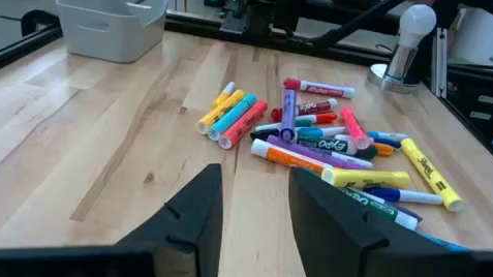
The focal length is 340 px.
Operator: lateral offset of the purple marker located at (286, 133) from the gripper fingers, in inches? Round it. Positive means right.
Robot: 2
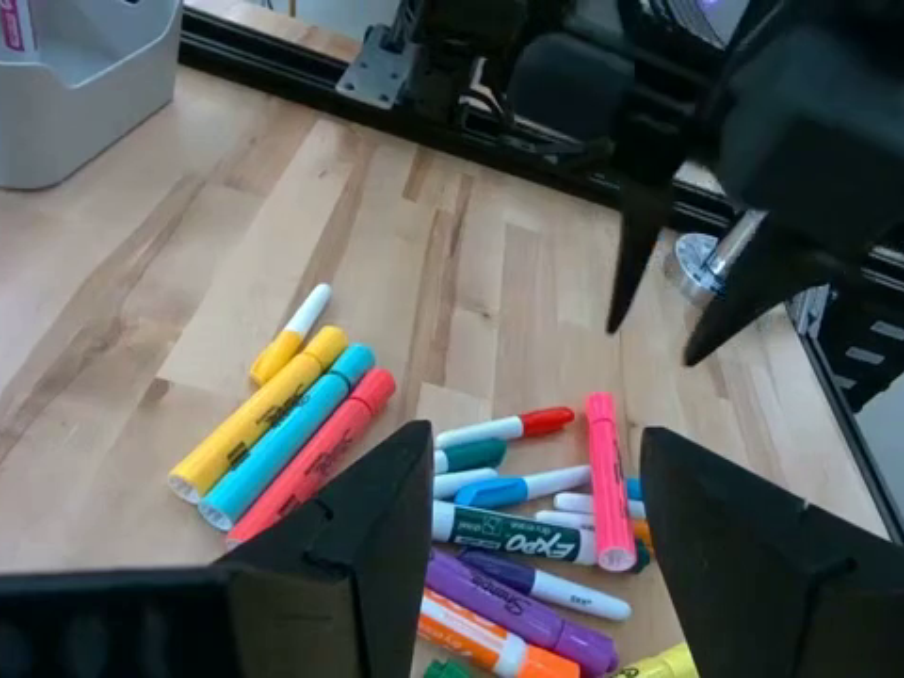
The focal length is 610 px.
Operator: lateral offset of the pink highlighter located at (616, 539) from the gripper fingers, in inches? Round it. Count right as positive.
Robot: 2
